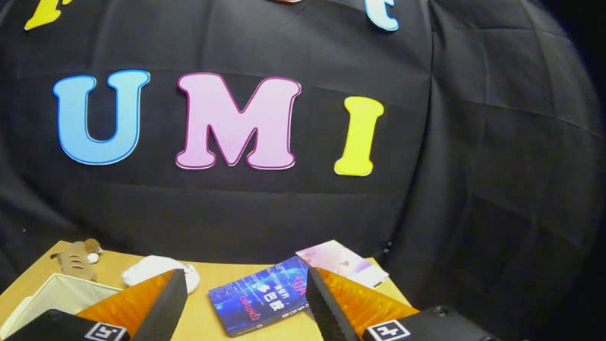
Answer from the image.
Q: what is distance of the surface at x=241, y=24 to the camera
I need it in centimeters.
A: Approximately 61.7 centimeters
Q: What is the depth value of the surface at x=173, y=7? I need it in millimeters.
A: Approximately 525 millimeters
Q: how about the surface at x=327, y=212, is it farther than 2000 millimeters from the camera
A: No
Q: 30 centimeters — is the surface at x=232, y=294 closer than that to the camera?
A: No
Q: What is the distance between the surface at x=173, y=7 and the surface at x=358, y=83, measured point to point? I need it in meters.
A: Approximately 0.666 meters
